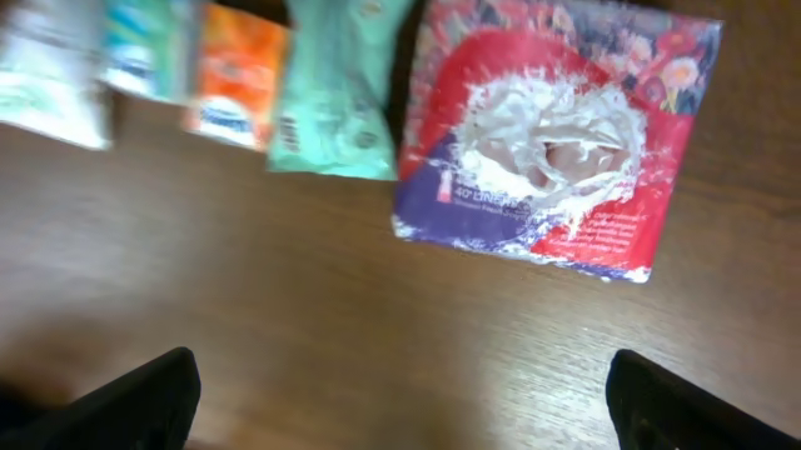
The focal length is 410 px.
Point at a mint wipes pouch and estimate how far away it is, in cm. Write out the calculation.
Pixel: (332, 141)
Opposite edges: (286, 80), (389, 89)
Apparent span = sqrt((389 - 286)^2 + (89 - 80)^2) = 103 px
True span: about 5.6 cm
Distance from the camera = focal length * true span / apparent span = 410 * 5.6 / 103 = 22.3 cm
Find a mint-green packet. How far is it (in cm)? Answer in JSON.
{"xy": [152, 39], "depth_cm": 23.1}
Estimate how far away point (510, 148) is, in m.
0.18
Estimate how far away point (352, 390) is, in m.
0.31
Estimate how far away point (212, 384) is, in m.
0.33
